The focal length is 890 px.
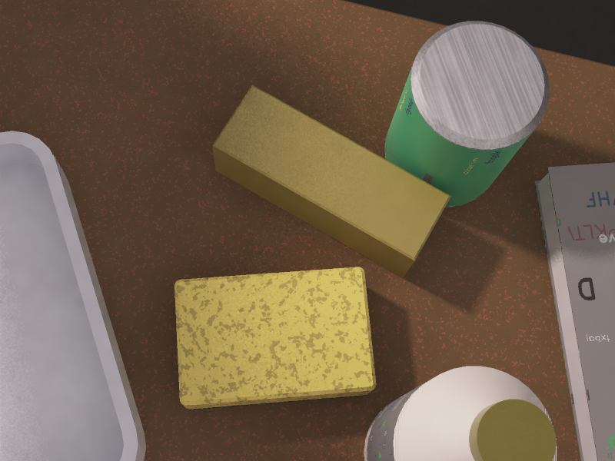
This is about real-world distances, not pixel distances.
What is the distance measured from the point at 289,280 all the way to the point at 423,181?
97 mm

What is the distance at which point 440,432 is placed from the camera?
368 millimetres

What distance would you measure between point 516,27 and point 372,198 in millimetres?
538

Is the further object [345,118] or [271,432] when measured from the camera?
[345,118]

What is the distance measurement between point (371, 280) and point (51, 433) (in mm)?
208

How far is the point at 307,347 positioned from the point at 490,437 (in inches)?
7.07

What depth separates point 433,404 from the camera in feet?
1.250

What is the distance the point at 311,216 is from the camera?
1.762 feet

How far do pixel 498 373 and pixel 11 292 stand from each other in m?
0.296

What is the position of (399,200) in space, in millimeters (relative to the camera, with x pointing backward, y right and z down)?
(-514, 53, -17)

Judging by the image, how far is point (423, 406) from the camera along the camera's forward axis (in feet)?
1.265

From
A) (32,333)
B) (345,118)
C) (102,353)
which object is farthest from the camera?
(345,118)

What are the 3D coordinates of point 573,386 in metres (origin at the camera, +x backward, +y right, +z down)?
(-0.534, 0.159, 0.094)

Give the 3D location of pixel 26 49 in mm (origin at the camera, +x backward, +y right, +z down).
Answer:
(-578, -182, -117)

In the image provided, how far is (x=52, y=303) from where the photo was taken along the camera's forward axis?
0.531 metres

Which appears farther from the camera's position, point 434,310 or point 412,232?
point 434,310

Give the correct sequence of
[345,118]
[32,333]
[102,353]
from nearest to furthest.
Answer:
[102,353], [32,333], [345,118]

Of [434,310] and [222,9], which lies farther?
[222,9]

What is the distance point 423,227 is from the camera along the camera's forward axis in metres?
0.511

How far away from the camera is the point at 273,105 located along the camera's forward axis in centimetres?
52.6

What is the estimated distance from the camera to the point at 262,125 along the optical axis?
52.2 cm

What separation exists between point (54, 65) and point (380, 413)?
0.302 m

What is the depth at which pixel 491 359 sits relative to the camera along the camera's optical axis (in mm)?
539
